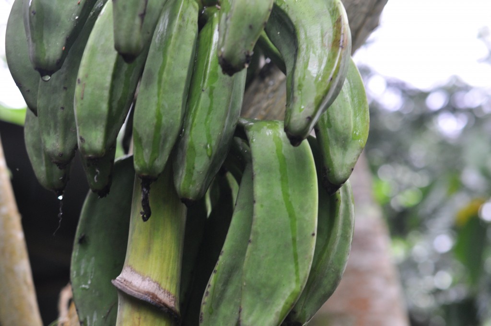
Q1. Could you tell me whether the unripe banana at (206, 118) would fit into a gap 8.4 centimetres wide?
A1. Yes.

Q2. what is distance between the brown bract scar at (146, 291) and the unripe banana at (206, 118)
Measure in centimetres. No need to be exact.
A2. Around 14 centimetres.

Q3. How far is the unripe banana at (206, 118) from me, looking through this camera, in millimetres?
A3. Around 534 millimetres.

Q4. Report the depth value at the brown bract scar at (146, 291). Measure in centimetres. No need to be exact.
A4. Around 53 centimetres.

